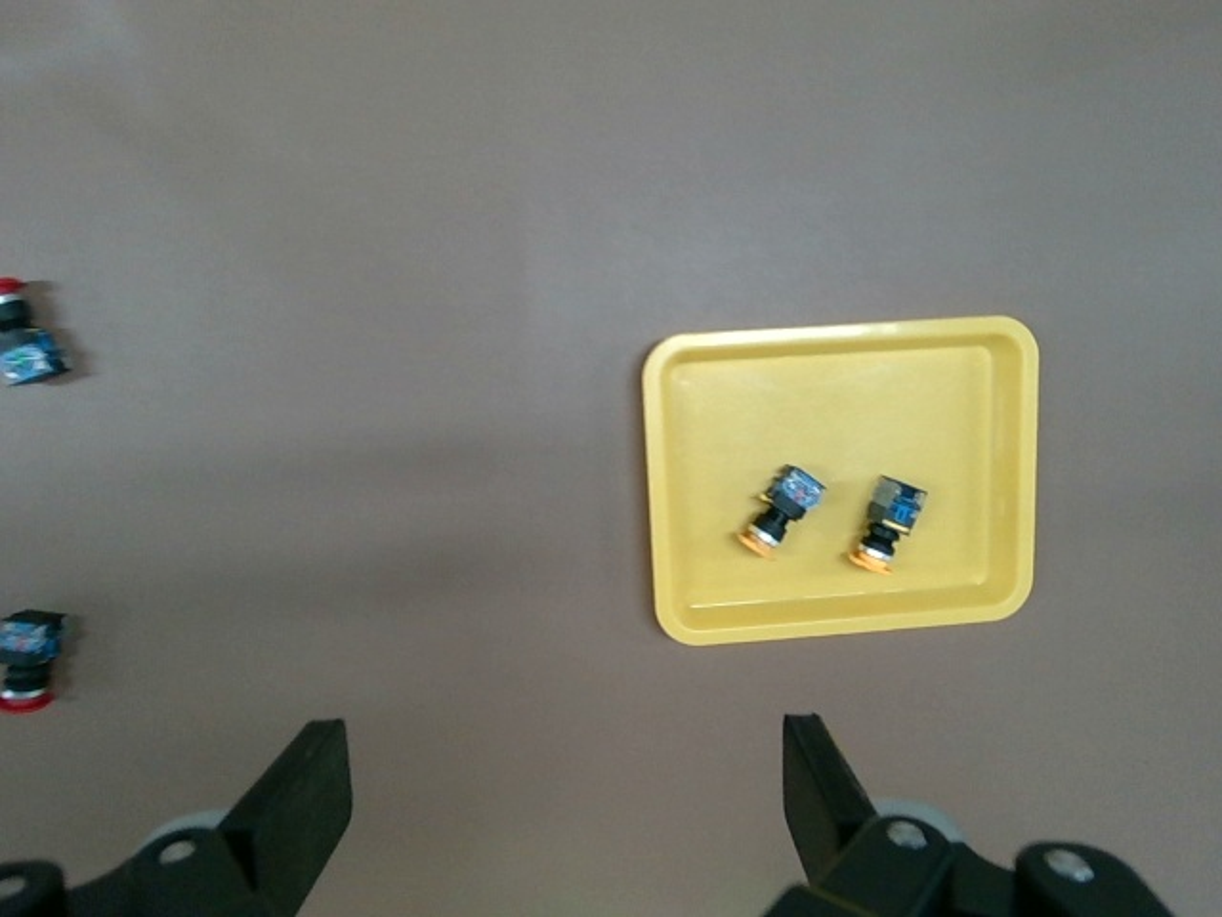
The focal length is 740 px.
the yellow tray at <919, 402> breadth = 13.1 inches
